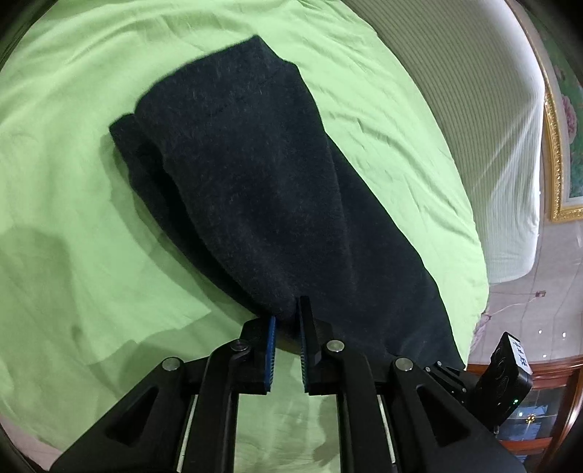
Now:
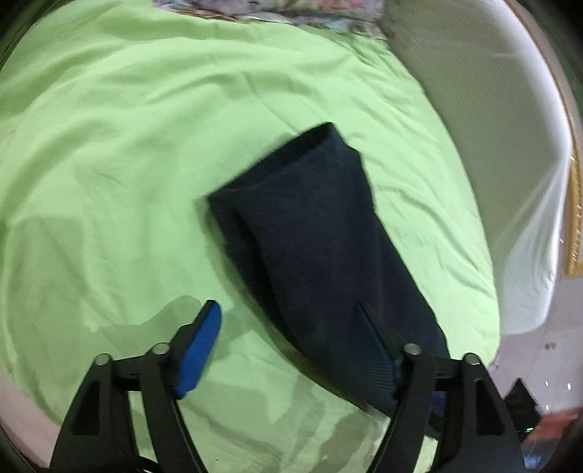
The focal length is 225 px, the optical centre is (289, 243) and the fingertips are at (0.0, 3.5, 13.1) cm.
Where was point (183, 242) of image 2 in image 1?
[88, 186]
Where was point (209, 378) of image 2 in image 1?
[127, 341]
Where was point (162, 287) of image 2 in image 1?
[67, 239]
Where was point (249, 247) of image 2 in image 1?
[159, 176]
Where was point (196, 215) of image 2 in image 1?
[103, 153]
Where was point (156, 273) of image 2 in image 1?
[60, 224]
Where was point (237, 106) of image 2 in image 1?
[155, 45]
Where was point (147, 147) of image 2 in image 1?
[57, 97]
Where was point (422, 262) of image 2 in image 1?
[394, 199]
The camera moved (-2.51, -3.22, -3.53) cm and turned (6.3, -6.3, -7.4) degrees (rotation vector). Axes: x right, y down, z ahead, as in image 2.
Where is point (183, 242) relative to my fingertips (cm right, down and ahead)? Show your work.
Match in image 1: (88, 186)
Lens distortion: too large to triangulate
Depth ≈ 12.6 cm
Right of the camera ≈ -6.5 cm
Down from the camera ≈ -0.1 cm
From the fingertips = (right, down, depth) − fingertips = (-6.5, -0.1, 12.6) − (0.0, 3.5, 13.1) = (-6.5, -3.6, -0.5) cm
Would the fingertips close on that exact spot? no
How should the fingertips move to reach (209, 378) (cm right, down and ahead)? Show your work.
Match in image 1: (127, 341)
Lens distortion: too large to triangulate
Depth ≈ 13.4 cm
Right of the camera ≈ -5.8 cm
Down from the camera ≈ 9.8 cm
From the fingertips = (right, down, depth) − fingertips = (-5.8, 9.8, 13.4) − (0.0, 3.5, 13.1) = (-5.8, 6.3, 0.3) cm
Would the fingertips close on that exact spot? no
